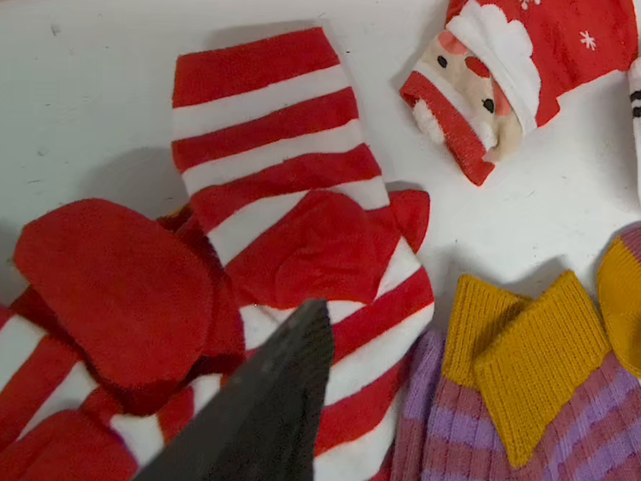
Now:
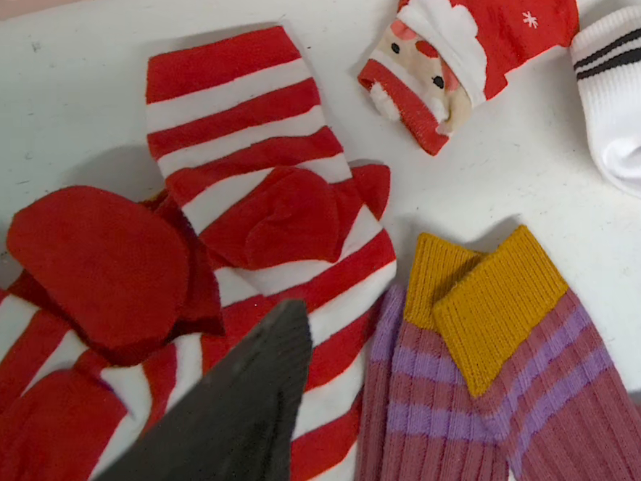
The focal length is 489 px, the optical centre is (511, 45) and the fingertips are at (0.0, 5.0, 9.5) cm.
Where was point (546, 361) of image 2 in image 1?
[588, 425]
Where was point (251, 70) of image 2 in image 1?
[286, 75]
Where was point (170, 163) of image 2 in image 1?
[196, 178]
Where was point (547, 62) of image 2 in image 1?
[603, 88]
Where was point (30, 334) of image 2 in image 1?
[34, 363]
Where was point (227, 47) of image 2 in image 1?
[262, 49]
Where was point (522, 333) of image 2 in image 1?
[566, 394]
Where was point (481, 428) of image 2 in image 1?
out of view
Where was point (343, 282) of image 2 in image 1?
[377, 325]
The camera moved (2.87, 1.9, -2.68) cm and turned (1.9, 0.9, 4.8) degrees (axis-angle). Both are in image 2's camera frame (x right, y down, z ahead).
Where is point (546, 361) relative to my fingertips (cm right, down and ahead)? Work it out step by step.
Match in image 1: (588, 425)
Lens distortion: small
Corrected for the turn = (588, 425) rotated by (-1.9, -0.9, -4.8) degrees = (615, 443)
Disparity in y = 443 - 361 = 82 px
Pixels from centre = 443 - 45 = 398 px
Depth = (focal length * move down - pixels from centre * move ahead) / disparity = (489 * 1.9 - 398 * (-2.68)) / 82 = (929.1 - (-1066.64)) / 82 = 1995.74 / 82 = 24.3 cm
Right of the camera: about 1.7 cm
Down from the camera: about 14.7 cm
From the fingertips = (right, down, depth) - fingertips = (1.7, 14.7, 24.3) - (0.0, 5.0, 9.5) = (1.7, 9.7, 14.8) cm
Between the fingers? no
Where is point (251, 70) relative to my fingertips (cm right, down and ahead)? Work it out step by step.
Match in image 1: (286, 75)
Lens distortion: small
Corrected for the turn = (286, 75) rotated by (-1.9, -0.9, -4.8) degrees = (280, 111)
Disparity in y = 111 - 70 = 41 px
Pixels from centre = 111 - 45 = 66 px
Depth = (focal length * move down - pixels from centre * move ahead) / disparity = (489 * 1.9 - 66 * (-2.68)) / 41 = (929.1 - (-176.88)) / 41 = 1105.98 / 41 = 27.0 cm
Right of the camera = (x - centre x) * depth / focal length = (251 - 511) * 27.0 / 489 = -14.4 cm
Down from the camera = (y - centre y) * depth / focal length = (70 - 45) * 27.0 / 489 = 1.4 cm
From the fingertips = (right, down, depth) - fingertips = (-14.4, 1.4, 27.0) - (0.0, 5.0, 9.5) = (-14.4, -3.6, 17.5) cm
Between the fingers? no
